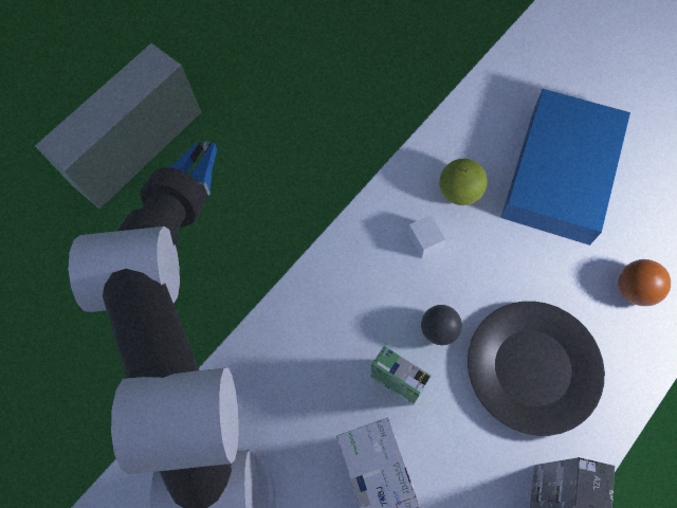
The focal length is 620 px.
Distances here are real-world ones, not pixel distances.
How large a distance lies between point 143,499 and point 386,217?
0.525 metres

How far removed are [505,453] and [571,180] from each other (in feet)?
1.322

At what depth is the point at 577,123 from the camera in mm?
945

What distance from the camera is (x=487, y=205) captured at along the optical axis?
0.957 m

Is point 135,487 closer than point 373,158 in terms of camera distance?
Yes

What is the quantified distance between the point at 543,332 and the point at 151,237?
54.8cm

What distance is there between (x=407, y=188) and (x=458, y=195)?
0.304 feet

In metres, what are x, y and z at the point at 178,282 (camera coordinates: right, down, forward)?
(-0.204, 0.036, 0.788)

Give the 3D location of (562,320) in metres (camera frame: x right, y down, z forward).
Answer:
(0.316, 0.093, 0.873)

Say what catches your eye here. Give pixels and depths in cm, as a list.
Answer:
- box (567,167): 91.8 cm
- plate (535,368): 86.0 cm

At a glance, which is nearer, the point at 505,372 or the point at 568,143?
the point at 505,372

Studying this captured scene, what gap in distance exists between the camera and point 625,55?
3.438ft

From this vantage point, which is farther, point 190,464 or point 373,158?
point 373,158

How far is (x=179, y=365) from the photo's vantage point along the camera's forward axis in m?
0.629

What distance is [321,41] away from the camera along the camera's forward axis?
7.325ft

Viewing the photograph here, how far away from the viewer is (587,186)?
0.906 m

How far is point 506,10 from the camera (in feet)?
7.387

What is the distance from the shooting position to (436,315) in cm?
84.1
